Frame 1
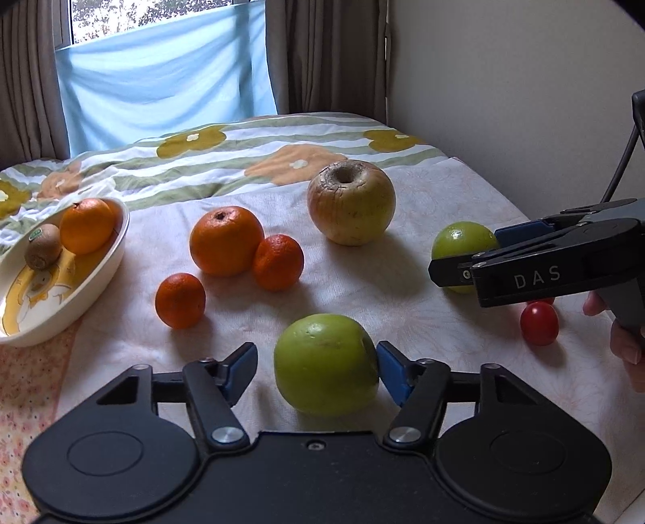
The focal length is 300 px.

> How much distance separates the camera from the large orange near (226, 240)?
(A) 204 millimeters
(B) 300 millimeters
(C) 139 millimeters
(A) 204 millimeters
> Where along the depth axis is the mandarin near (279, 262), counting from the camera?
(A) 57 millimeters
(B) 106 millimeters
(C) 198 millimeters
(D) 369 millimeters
(C) 198 millimeters
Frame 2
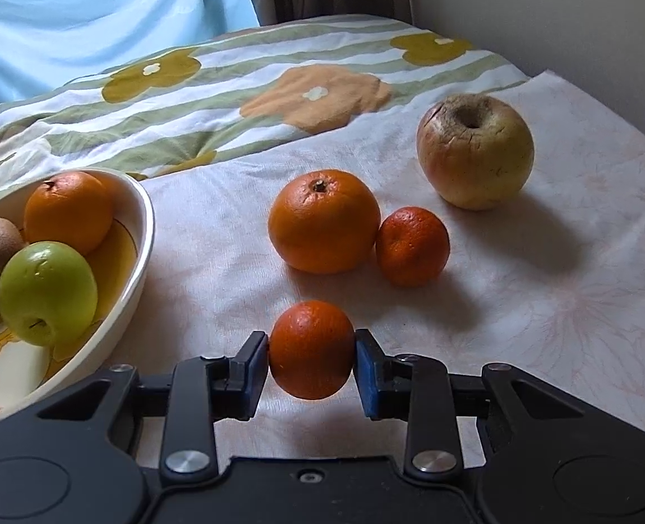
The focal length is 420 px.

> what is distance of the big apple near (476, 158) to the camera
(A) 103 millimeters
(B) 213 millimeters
(B) 213 millimeters
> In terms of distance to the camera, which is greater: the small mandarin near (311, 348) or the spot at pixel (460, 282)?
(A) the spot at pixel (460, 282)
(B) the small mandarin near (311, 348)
(A) the spot at pixel (460, 282)
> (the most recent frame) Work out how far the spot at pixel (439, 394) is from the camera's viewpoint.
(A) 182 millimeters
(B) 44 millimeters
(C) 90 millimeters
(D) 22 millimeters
(C) 90 millimeters
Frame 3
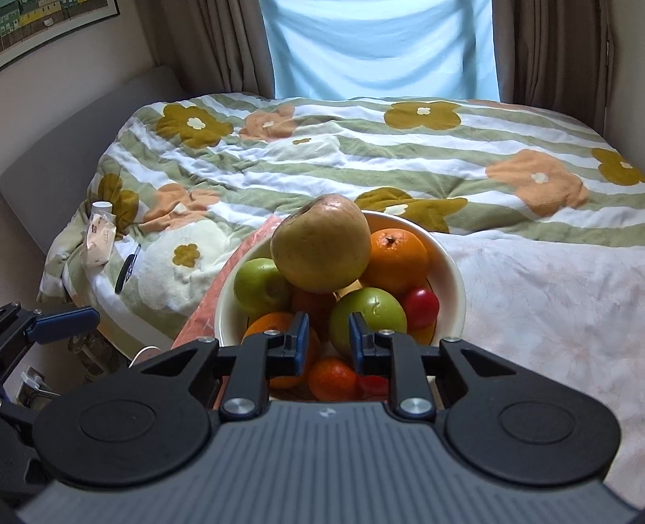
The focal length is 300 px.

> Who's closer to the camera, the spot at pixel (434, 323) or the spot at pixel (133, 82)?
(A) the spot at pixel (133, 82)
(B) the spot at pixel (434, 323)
(B) the spot at pixel (434, 323)
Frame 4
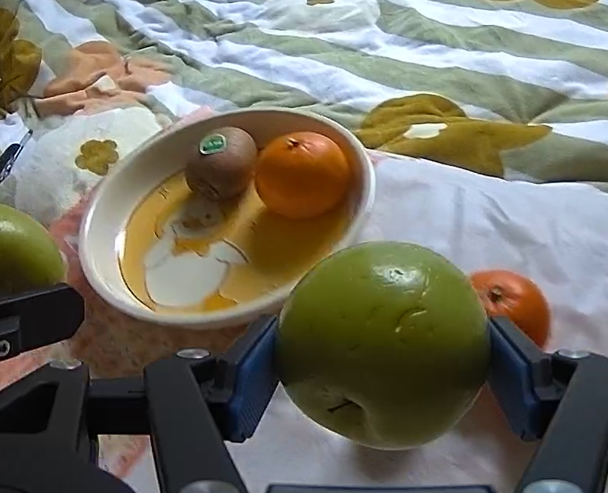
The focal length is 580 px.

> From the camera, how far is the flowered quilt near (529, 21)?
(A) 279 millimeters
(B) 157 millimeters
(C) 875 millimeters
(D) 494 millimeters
(C) 875 millimeters
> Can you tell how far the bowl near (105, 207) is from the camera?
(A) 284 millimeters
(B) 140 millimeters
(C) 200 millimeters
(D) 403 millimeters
(D) 403 millimeters
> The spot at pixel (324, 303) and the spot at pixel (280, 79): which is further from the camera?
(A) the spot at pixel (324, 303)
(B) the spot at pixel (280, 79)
(B) the spot at pixel (280, 79)
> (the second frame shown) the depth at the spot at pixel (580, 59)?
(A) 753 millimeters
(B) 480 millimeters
(A) 753 millimeters
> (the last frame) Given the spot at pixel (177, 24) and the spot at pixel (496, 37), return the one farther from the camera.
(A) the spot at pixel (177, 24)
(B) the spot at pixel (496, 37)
(A) the spot at pixel (177, 24)
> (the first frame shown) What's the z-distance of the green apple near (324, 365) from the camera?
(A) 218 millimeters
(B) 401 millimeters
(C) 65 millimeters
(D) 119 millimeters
(D) 119 millimeters
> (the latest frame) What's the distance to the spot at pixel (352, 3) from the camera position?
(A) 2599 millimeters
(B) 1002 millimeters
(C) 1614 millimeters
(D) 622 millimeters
(B) 1002 millimeters
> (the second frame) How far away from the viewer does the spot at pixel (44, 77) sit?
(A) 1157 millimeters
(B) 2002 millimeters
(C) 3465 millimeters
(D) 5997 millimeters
(A) 1157 millimeters
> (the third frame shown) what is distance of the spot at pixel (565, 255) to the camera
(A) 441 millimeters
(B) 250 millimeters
(B) 250 millimeters
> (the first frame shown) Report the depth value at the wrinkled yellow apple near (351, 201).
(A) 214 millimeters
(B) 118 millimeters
(A) 214 millimeters
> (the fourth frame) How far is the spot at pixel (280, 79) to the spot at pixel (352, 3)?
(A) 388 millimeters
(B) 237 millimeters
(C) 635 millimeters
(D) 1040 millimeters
(B) 237 millimeters
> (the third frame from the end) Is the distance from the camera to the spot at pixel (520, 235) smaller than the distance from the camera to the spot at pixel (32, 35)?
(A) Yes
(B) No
(A) Yes
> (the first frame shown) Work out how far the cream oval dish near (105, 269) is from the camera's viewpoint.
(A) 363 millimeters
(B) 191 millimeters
(B) 191 millimeters
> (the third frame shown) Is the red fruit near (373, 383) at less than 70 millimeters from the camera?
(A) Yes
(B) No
(B) No
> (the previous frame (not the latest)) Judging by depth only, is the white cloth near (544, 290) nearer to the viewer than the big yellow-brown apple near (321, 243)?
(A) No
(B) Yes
(A) No
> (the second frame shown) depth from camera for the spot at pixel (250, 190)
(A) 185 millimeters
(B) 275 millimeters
(B) 275 millimeters
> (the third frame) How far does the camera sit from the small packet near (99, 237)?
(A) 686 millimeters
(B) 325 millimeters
(A) 686 millimeters
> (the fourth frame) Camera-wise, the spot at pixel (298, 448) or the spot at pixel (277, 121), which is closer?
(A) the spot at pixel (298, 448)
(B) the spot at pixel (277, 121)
(A) the spot at pixel (298, 448)
